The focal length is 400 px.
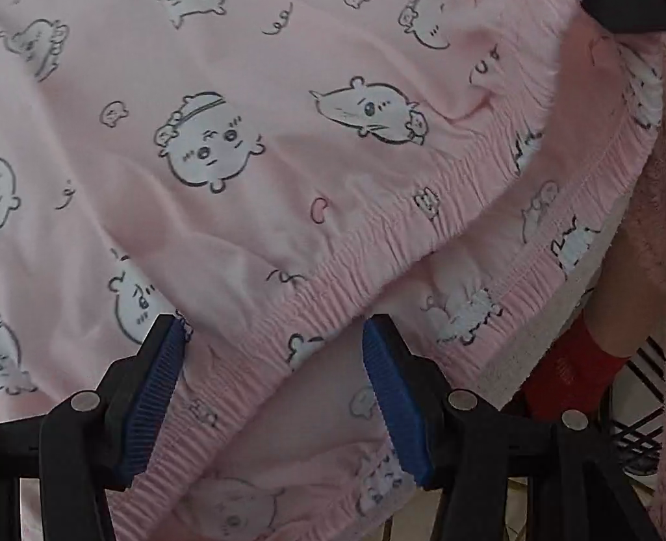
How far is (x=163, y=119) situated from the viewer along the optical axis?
0.422 feet

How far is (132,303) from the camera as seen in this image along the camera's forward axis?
114 millimetres

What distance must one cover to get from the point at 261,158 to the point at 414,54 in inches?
2.68

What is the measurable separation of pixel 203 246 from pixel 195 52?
0.079 metres

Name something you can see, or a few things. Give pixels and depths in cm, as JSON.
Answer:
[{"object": "pink pajama shorts", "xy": [214, 127], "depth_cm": 12.9}]

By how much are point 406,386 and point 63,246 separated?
0.118 metres

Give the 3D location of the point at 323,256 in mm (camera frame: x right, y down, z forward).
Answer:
(-3, -4, 120)

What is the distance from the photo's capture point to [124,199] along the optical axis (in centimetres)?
12.0

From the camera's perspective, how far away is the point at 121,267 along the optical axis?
0.116 metres

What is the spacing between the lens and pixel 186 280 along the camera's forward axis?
0.116m

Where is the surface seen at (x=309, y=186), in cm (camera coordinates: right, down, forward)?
(-0.7, -2.6, 12.5)

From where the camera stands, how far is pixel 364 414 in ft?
0.403

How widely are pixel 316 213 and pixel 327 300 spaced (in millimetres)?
27

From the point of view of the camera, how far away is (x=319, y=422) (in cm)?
12.1

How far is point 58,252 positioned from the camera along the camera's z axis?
118 millimetres

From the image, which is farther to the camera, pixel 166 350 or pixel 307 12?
pixel 307 12
